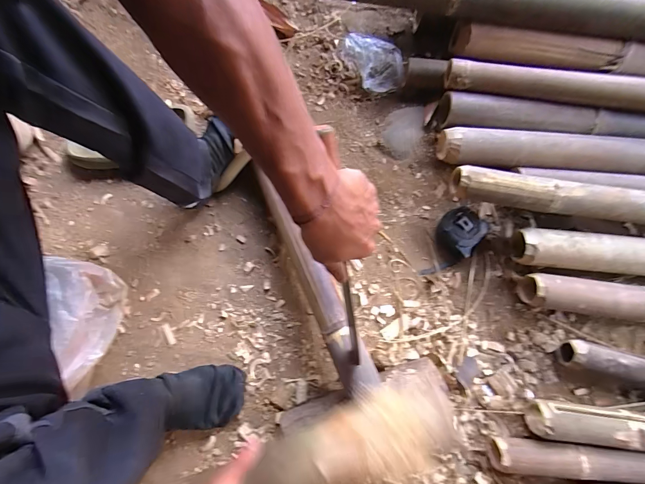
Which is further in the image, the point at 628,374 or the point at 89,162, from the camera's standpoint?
the point at 89,162

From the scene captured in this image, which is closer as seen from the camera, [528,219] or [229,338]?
[229,338]

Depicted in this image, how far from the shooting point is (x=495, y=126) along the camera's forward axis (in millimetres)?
615

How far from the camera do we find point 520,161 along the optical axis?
1.994 feet

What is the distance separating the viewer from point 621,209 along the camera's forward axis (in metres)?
0.555

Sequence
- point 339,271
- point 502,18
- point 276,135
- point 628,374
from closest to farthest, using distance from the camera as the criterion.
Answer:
point 276,135 → point 339,271 → point 628,374 → point 502,18

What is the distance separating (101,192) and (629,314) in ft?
3.231

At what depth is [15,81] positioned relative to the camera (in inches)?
11.70

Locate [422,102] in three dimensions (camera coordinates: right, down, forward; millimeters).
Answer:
(212, -295, 677)

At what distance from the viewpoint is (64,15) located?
305 millimetres

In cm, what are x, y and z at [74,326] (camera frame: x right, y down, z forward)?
(-37.1, 12.6, 47.9)

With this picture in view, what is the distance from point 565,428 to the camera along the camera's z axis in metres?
0.505

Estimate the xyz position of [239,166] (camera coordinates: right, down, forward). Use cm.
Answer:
(-15.1, -13.6, 57.8)

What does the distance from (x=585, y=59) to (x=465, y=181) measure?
40.4 cm

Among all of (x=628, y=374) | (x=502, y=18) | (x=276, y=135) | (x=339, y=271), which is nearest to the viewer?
(x=276, y=135)

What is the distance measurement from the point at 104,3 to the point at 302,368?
0.870 m

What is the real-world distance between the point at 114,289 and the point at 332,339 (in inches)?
14.67

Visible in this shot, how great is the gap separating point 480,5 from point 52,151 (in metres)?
0.861

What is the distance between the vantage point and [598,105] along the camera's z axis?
1.994 ft

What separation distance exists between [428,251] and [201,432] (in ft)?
1.691

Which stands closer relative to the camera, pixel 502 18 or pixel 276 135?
pixel 276 135

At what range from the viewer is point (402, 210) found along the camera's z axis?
2.083 ft

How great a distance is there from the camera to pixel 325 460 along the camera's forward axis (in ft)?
1.136
